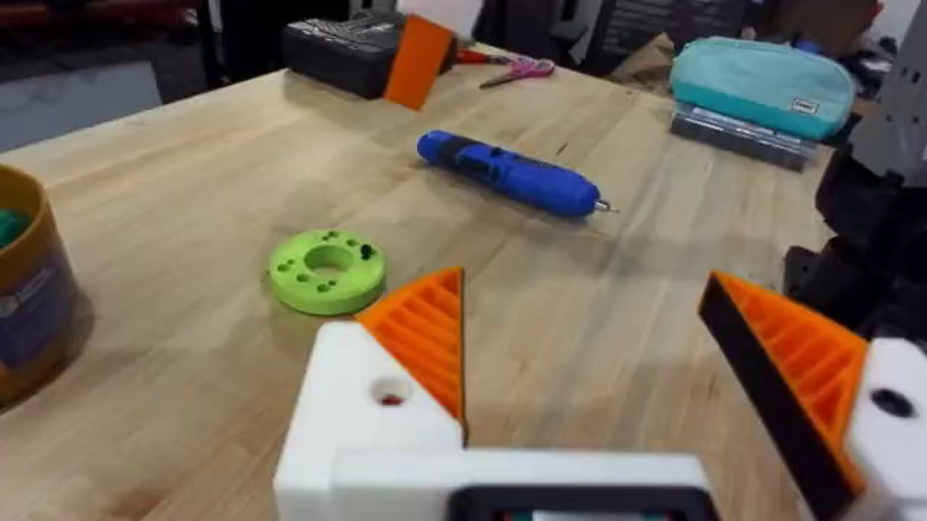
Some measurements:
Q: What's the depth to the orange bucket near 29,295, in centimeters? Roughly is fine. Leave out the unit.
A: 28
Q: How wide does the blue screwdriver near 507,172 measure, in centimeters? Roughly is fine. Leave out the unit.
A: 4
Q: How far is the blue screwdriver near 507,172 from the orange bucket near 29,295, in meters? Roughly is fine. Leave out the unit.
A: 0.40
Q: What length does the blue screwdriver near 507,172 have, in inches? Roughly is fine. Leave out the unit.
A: 9
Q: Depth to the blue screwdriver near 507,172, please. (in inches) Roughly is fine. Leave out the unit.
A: 21
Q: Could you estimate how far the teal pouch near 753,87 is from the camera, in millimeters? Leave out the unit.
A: 740
